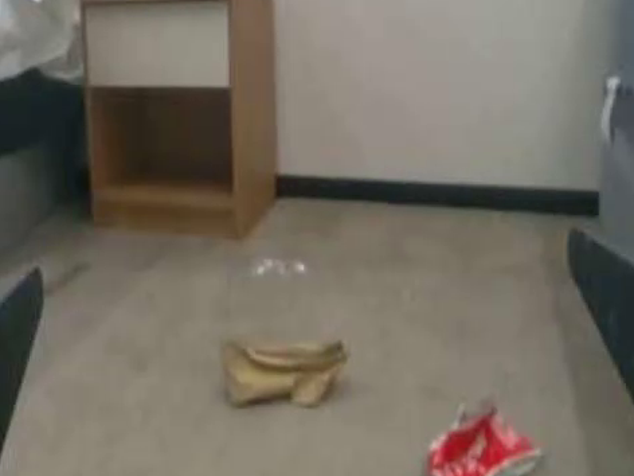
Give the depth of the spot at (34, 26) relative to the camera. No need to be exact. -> approx. 136 centimeters
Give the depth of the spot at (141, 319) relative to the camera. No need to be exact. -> approx. 122 centimeters
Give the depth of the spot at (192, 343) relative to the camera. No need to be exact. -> approx. 114 centimeters
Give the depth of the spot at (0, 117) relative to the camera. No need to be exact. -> approx. 139 centimeters
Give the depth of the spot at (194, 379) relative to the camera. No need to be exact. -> approx. 104 centimeters
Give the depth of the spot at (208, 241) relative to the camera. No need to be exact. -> approx. 158 centimeters
